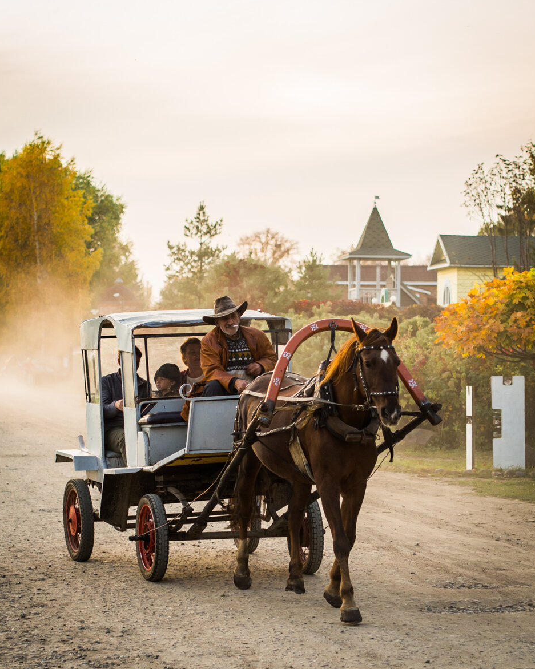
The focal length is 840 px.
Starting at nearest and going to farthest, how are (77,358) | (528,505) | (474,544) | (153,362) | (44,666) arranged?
1. (44,666)
2. (474,544)
3. (528,505)
4. (153,362)
5. (77,358)

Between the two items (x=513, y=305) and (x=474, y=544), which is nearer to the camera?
(x=474, y=544)

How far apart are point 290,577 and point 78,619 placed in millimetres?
1722

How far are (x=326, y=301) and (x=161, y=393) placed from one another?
1985 centimetres

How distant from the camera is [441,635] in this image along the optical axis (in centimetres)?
545

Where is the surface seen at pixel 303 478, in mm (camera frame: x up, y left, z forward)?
(-1135, -283, 6617)

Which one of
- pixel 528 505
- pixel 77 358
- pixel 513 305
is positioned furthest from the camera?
pixel 77 358

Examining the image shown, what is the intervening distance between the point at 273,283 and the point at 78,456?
2242cm

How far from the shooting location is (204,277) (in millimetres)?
41302

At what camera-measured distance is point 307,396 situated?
6.35 meters

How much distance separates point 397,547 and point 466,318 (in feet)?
20.8

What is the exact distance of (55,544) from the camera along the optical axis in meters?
8.91

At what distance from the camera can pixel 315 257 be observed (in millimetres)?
33553

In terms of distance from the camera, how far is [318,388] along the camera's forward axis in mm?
6138

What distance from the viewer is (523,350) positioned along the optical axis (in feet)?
46.0

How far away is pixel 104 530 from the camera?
9859mm

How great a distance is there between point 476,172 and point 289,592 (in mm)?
17629

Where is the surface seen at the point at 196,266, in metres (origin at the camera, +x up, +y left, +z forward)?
(4.19, 4.35, 51.61)

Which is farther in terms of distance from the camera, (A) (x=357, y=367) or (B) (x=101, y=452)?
(B) (x=101, y=452)

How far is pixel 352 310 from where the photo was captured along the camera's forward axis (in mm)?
26280

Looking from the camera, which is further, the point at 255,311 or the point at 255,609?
the point at 255,311

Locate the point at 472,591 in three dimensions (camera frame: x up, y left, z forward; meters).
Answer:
(-2.00, -1.60, 6.55)

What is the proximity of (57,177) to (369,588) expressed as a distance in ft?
144
